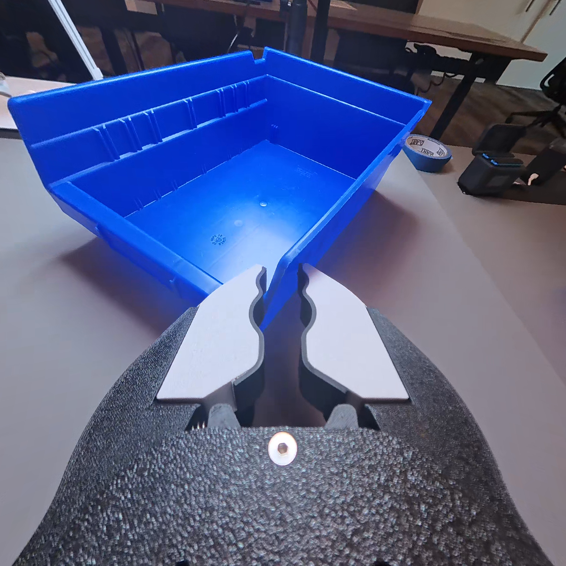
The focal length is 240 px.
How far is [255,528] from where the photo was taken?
0.04 m

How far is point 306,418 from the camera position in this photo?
158 mm

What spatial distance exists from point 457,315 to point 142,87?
347 mm

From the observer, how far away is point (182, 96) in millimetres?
235

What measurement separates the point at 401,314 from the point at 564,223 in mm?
428

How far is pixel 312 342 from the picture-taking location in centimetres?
7.9

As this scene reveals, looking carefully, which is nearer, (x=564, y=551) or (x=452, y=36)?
(x=564, y=551)

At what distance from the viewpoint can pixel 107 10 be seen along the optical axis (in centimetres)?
112.6

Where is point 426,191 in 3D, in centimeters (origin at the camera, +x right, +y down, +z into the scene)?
(20.5, -13.0, 34.0)

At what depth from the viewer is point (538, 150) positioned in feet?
7.63

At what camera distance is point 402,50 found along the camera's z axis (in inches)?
58.54

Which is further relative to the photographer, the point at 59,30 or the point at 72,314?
the point at 59,30

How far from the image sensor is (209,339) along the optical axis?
0.08m

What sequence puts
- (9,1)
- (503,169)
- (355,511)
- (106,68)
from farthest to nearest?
(106,68)
(9,1)
(503,169)
(355,511)

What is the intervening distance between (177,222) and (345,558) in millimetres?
261

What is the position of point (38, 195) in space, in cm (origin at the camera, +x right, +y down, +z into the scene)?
(-25.5, -9.1, 24.8)

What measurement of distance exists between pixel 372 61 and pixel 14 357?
2199mm
